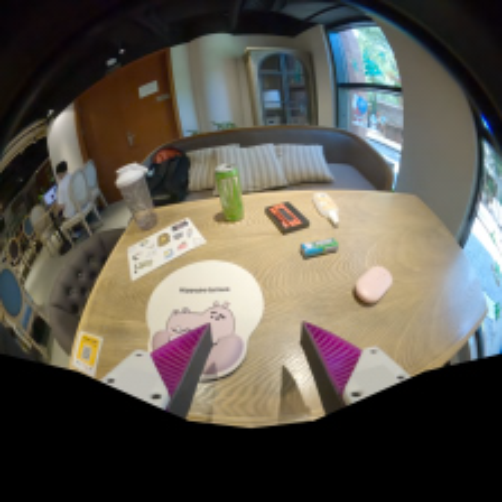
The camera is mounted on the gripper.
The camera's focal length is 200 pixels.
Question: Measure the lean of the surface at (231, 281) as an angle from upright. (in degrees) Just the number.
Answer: 89

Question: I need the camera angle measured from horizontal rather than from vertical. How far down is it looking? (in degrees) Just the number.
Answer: 43

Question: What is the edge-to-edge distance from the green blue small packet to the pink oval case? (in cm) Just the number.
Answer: 9.0

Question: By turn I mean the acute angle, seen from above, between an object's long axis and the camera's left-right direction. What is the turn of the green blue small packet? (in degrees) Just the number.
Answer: 7

